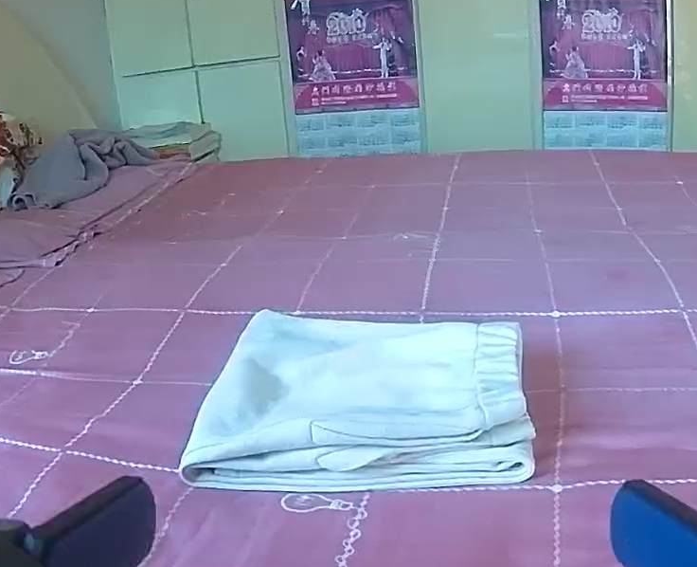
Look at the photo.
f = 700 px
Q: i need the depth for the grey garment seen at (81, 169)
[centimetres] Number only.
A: 147.4
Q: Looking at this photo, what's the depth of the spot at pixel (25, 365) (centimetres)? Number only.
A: 80.5
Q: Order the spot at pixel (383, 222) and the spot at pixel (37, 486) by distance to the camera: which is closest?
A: spot at pixel (37, 486)
